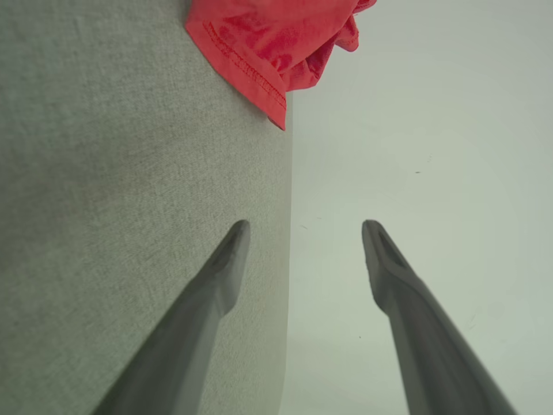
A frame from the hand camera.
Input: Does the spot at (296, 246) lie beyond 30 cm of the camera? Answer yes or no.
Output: yes
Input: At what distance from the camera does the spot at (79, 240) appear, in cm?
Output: The depth is 10.5 cm.
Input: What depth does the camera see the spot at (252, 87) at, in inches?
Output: About 6.9 in.
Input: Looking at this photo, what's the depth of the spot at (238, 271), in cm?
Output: About 9.1 cm from the camera.
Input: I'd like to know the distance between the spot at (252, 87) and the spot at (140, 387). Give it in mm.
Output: About 163 mm.
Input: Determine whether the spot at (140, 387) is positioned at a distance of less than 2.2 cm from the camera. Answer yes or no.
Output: no
